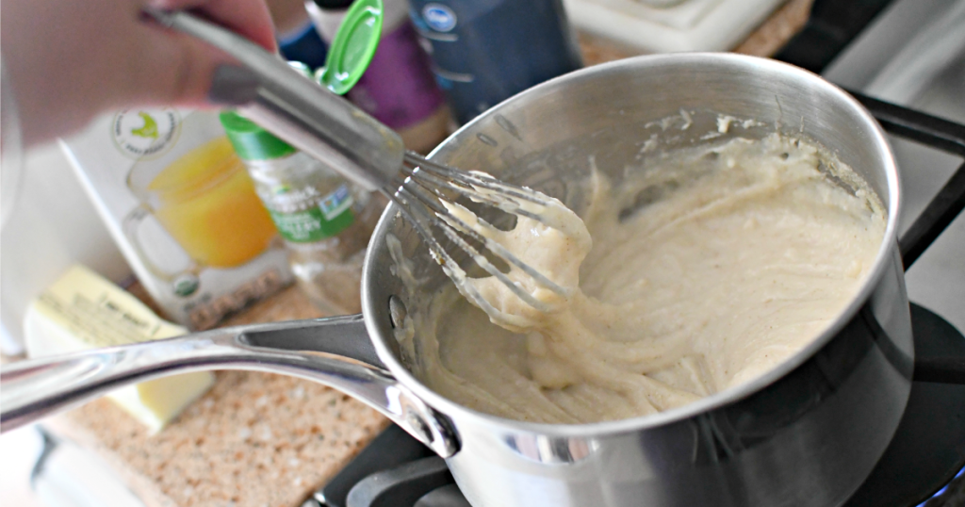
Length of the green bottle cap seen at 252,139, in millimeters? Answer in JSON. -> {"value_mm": 41}
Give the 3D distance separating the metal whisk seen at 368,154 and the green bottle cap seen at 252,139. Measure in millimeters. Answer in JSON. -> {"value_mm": 146}
